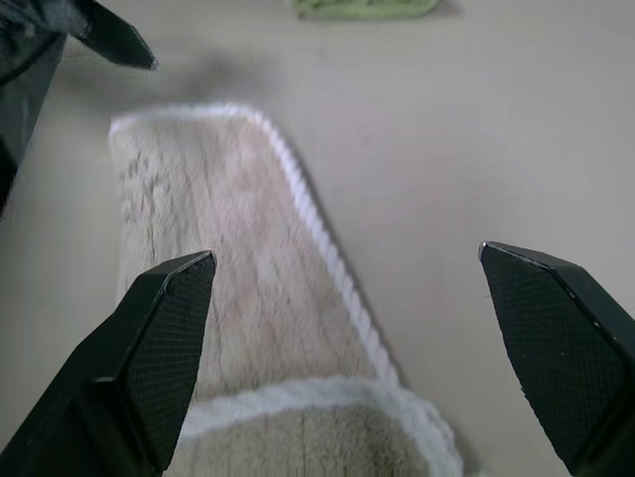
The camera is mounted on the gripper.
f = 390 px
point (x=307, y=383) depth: 15.5 cm
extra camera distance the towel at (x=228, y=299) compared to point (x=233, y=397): 3.1 cm
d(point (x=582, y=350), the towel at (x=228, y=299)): 14.8 cm
